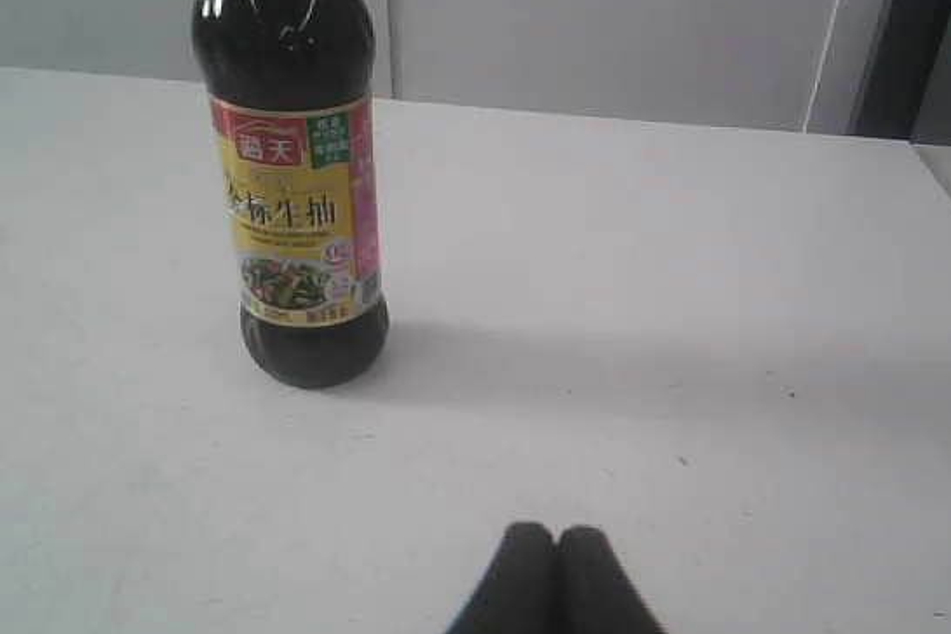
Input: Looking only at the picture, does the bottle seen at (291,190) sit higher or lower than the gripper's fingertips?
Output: Higher
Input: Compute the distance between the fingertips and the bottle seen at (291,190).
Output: Around 255 millimetres
